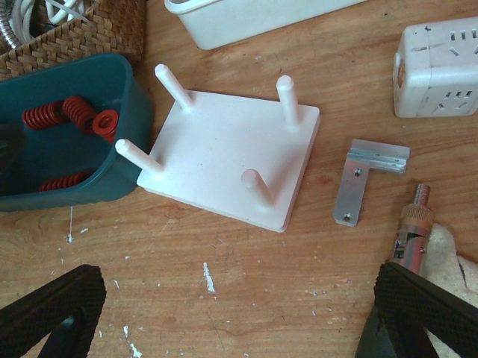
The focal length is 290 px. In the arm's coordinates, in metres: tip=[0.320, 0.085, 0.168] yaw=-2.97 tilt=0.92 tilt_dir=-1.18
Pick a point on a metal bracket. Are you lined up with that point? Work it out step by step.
Metal bracket: pixel (352, 195)
Spot straight below the gripper: (295, 295)
Offset right in the picture ≈ 0.054 m
Offset up in the picture ≈ 0.075 m
Picture right, in the arm's axes = (cos(yaw), sin(yaw)) = (cos(-2.97), sin(-2.97)) = (-0.985, -0.171)
Picture up, in the arm's axes = (-sin(yaw), cos(yaw)) = (0.171, -0.985)
Move = offset right × picture right + offset up × picture up = 0.054 × (-0.985, -0.171) + 0.075 × (0.171, -0.985) = (-0.040, -0.083) m
Goal = tip + move = (0.320, 0.085) + (-0.040, -0.083) = (0.280, 0.002) m
Distance to move = √((-0.040)² + (-0.083)²) = 0.092 m
Lined up (within 0.02 m)? 0.092 ≥ 0.02, so no
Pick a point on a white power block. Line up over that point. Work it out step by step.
White power block: pixel (437, 71)
Spot straight below the gripper: (295, 295)
Offset right in the picture ≈ 0.119 m
Offset up in the picture ≈ 0.144 m
Picture right, in the arm's axes = (cos(yaw), sin(yaw)) = (cos(-2.97), sin(-2.97)) = (-0.985, -0.171)
Picture up, in the arm's axes = (-sin(yaw), cos(yaw)) = (0.171, -0.985)
Move = offset right × picture right + offset up × picture up = 0.119 × (-0.985, -0.171) + 0.144 × (0.171, -0.985) = (-0.093, -0.162) m
Goal = tip + move = (0.320, 0.085) + (-0.093, -0.162) = (0.227, -0.077) m
Distance to move = √((-0.093)² + (-0.162)²) = 0.187 m
Lined up to begin with (within 0.02 m)? 0.187 ≥ 0.02, so no
